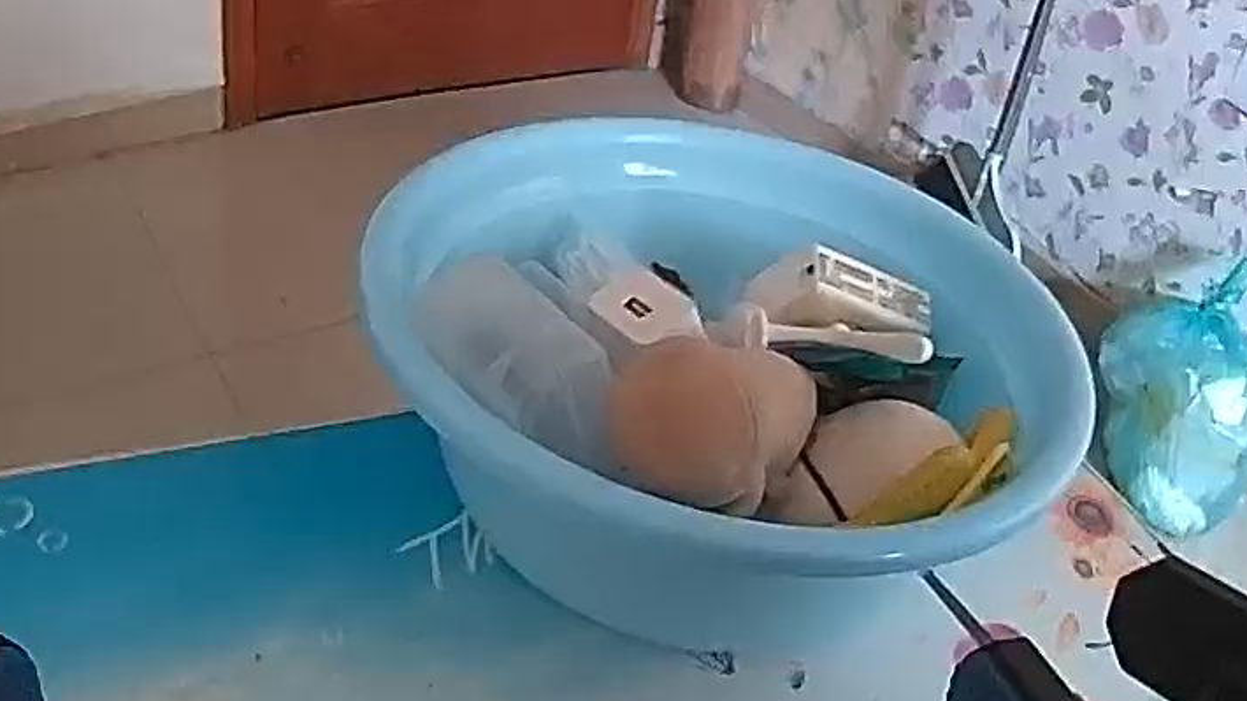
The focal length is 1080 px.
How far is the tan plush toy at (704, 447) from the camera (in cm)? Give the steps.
True size ≈ 4.2 cm
Endpoints: (693, 505), (724, 346)
Apparent size = √((724 − 693)² + (505 − 346)²) = 162 px
Distance from the camera = focal length × true size / apparent size = 1080 × 4.2 / 162 = 28.0 cm
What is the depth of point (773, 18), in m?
1.945
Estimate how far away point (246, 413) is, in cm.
123.6
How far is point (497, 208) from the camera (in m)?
0.417
